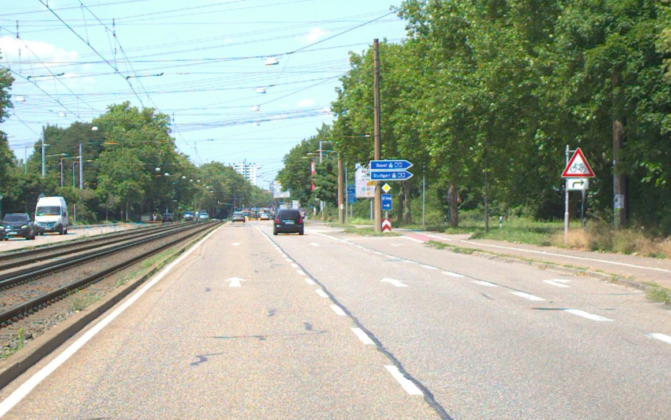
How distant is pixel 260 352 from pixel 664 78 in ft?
107

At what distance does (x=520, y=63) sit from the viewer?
7065cm

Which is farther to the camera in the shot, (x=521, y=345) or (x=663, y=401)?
(x=521, y=345)

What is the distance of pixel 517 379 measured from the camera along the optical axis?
19030mm

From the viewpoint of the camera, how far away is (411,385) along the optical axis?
18110 millimetres

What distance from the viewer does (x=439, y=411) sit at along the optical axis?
15.8 m

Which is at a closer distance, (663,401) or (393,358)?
(663,401)

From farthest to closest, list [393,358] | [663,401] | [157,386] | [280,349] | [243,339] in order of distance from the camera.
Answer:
[243,339] > [280,349] > [393,358] > [157,386] > [663,401]

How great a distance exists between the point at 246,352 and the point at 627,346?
179 inches

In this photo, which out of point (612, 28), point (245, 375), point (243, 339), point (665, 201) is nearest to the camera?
point (245, 375)

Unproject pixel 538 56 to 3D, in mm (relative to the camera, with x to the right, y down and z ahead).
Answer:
(7203, -5410, 70673)

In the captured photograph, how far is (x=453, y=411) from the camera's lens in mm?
15809

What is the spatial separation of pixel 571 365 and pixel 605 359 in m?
0.98

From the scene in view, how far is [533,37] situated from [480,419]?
2281 inches

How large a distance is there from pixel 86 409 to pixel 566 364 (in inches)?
255

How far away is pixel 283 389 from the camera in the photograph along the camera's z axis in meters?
17.7

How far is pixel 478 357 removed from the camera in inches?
854

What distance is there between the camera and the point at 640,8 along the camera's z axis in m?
54.2

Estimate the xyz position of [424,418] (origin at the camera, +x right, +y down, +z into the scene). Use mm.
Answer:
(689, 1593, 15252)

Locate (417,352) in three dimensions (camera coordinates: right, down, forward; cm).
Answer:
(93, 159, 2237)

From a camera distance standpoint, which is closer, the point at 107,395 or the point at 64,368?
the point at 107,395

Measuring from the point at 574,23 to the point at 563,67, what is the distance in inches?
76.0

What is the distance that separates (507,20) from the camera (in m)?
74.7
